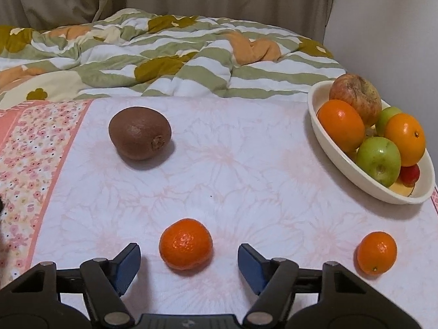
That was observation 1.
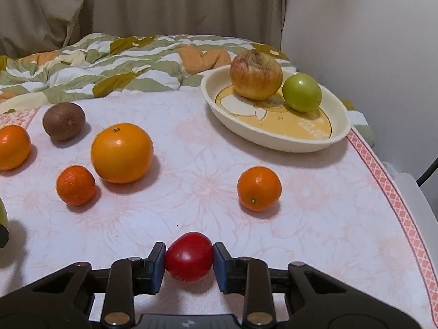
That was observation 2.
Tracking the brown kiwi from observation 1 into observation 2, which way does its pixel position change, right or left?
left
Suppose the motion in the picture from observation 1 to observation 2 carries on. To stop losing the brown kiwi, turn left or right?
left
